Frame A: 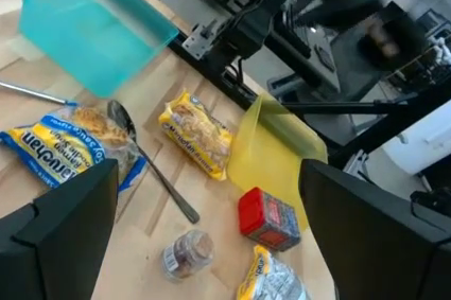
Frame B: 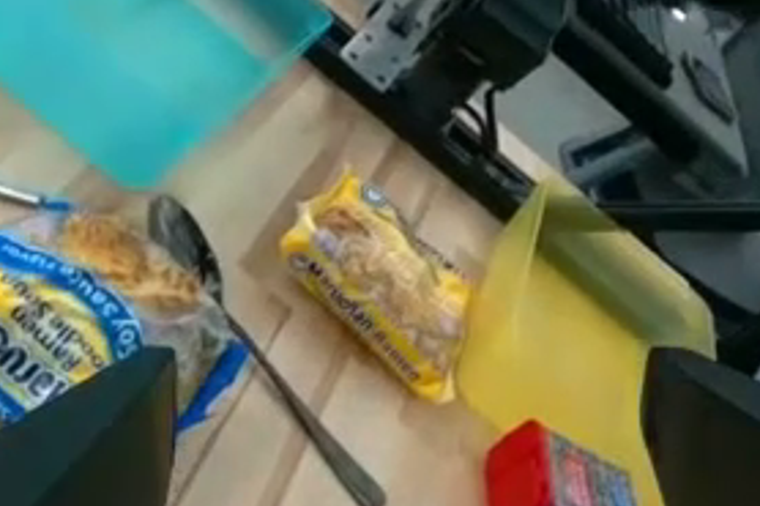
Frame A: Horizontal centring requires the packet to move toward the right.
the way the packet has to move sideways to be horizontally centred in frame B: right.
